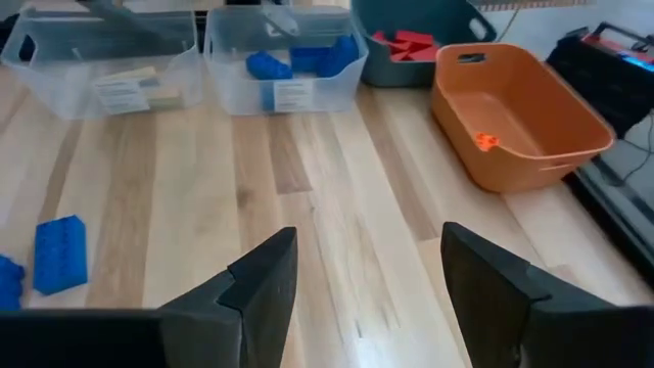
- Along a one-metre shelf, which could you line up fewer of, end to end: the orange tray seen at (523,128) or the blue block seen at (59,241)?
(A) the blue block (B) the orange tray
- (B)
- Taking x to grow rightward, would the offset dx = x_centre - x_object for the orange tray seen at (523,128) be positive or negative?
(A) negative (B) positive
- (A)
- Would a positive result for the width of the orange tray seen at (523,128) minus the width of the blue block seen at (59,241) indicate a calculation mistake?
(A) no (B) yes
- (A)
